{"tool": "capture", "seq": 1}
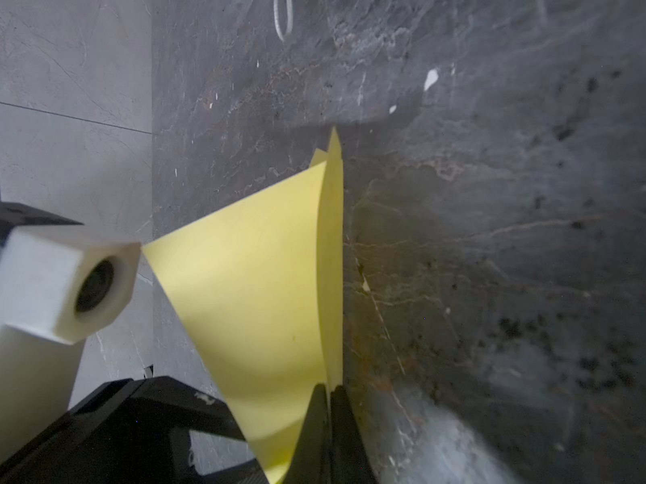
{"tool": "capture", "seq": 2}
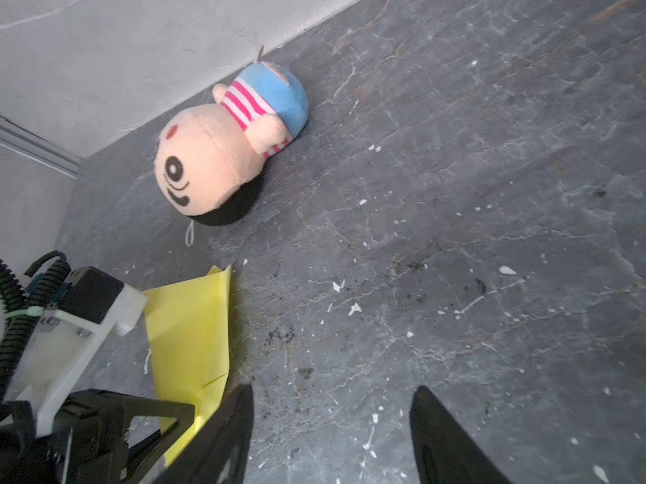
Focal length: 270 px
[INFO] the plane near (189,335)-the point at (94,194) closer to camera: the plane near (189,335)
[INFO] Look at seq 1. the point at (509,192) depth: 0.08 m
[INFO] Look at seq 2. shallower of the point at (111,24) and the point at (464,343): the point at (464,343)
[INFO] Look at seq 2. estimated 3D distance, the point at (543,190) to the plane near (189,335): 0.30 m
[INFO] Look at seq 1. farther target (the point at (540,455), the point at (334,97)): the point at (334,97)
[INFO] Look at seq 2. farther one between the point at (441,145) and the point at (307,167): the point at (307,167)
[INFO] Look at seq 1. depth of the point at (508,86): 0.08 m
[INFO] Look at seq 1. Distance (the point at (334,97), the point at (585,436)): 0.14 m
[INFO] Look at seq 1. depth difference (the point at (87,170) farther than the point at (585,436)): 0.40 m
